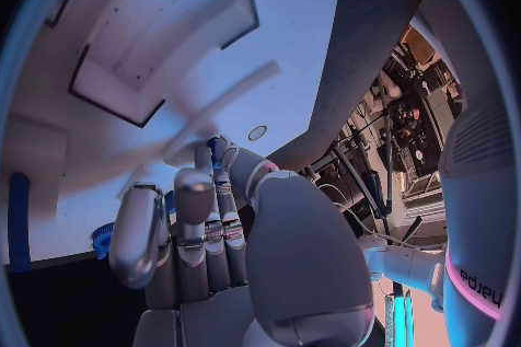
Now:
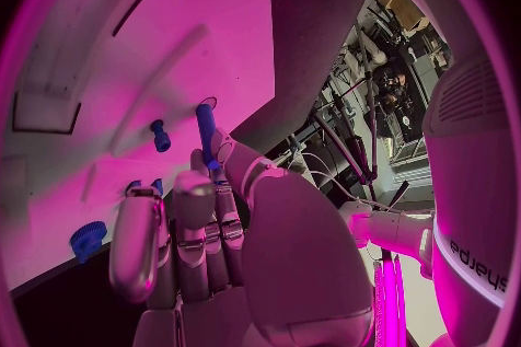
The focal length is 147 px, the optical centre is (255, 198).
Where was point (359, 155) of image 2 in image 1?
[375, 190]
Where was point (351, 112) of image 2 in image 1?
[366, 146]
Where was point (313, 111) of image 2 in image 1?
[333, 144]
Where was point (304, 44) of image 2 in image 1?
[340, 87]
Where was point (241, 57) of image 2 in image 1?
[293, 95]
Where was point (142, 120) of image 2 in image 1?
[202, 135]
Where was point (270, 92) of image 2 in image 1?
[305, 127]
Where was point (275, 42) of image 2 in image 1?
[319, 85]
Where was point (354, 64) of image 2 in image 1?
[369, 97]
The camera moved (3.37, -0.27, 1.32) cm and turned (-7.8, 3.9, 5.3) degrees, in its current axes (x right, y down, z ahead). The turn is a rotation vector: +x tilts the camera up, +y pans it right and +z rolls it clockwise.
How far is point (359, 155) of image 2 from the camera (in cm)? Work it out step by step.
Same point in image 1: (375, 190)
Lens distortion: too large to triangulate
Depth by eye: about 54.4 cm
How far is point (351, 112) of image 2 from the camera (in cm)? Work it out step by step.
Same point in image 1: (366, 146)
Lens distortion: too large to triangulate
Depth by eye: about 111.1 cm
